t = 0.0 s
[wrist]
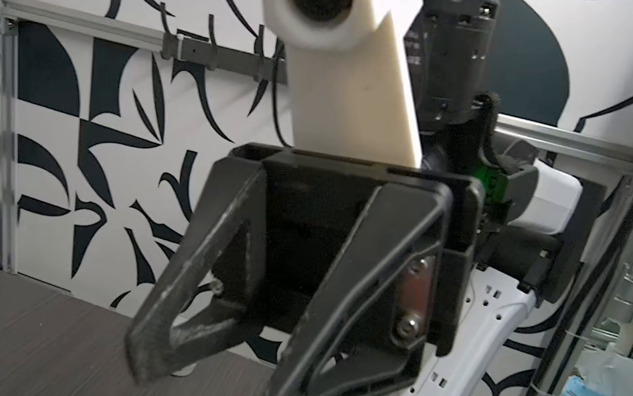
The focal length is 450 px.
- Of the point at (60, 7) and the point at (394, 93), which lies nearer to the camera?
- The point at (394, 93)
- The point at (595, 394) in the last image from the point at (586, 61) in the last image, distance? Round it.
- 52 centimeters
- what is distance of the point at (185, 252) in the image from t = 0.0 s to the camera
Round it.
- 13 centimeters
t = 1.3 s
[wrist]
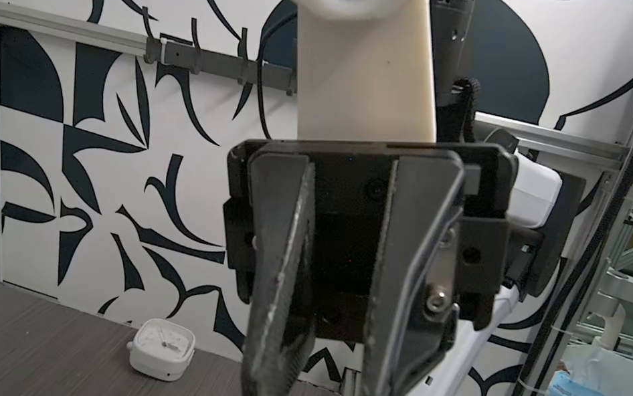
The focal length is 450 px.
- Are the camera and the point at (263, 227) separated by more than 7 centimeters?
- Yes
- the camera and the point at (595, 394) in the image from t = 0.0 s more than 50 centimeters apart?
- Yes
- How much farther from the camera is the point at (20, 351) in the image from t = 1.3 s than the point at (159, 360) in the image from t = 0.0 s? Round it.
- 53 centimeters
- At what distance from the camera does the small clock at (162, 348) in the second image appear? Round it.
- 67 centimeters
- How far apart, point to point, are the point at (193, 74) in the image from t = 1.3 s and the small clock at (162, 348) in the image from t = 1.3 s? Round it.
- 41 centimeters
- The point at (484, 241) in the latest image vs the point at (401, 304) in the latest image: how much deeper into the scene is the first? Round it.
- 6 centimeters
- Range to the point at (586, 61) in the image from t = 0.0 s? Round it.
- 65 centimeters
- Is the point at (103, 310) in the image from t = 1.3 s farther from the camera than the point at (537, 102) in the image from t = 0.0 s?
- Yes
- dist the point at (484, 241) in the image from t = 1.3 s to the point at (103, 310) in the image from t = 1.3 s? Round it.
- 86 centimeters
